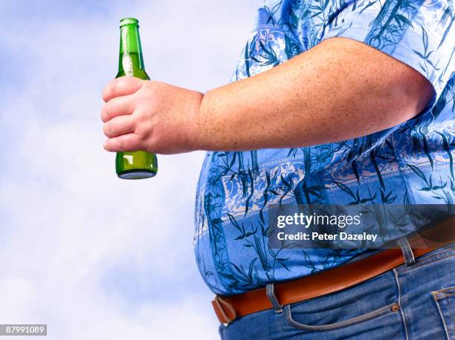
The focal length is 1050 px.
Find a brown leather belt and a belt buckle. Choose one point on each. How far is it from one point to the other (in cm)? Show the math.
Brown leather belt: pixel (319, 281), depth ~ 149.3 cm
Belt buckle: pixel (224, 310), depth ~ 162.5 cm
Offset in the image plane ~ 14.7 cm
Depth offset = 162.5 - 149.3 = 13.2 cm
Total distance = sqrt(offset in the image plane**2 + depth offset**2) = sqrt(14.7**2 + 13.2**2) = 19.8 cm
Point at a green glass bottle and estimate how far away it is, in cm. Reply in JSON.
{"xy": [136, 70], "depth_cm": 163.6}
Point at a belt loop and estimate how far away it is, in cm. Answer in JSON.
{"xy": [273, 298], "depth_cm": 151.5}
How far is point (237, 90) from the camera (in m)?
1.33
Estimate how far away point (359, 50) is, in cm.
130.1
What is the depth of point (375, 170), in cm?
146.1
